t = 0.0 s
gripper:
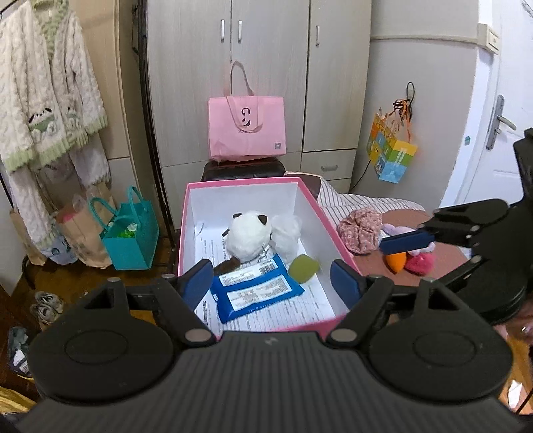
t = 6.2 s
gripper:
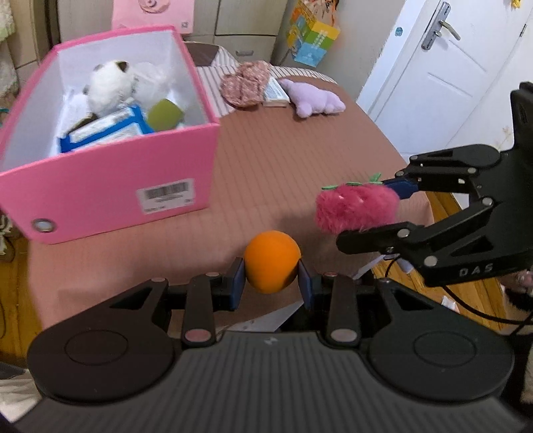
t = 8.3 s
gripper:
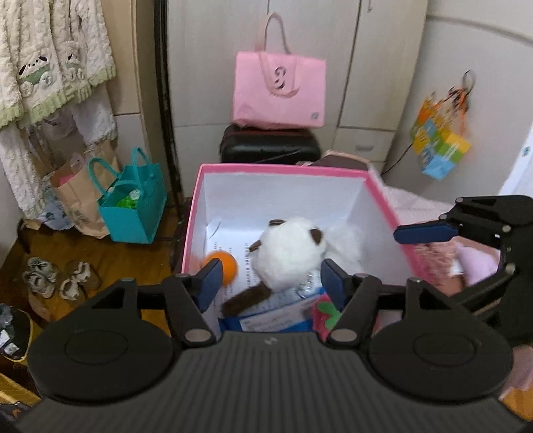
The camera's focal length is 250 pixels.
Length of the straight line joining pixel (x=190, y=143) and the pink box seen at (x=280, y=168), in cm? About 80.5 centimetres apart.
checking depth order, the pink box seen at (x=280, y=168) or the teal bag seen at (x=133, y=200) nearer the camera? I'd say the pink box.
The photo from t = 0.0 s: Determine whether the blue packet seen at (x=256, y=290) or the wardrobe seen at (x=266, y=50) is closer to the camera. The blue packet is in front.
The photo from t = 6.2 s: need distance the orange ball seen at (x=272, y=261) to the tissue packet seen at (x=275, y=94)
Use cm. About 32.3 centimetres.
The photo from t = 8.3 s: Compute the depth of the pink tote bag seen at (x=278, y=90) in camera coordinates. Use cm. 77.3 centimetres from the camera.
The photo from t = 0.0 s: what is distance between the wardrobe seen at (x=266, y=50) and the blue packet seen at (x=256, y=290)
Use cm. I get 96.8 centimetres.
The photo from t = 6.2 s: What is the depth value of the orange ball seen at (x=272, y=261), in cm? Estimated at 14.0 centimetres.
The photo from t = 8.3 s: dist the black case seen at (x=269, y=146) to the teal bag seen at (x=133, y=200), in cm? roughly 54.3 centimetres
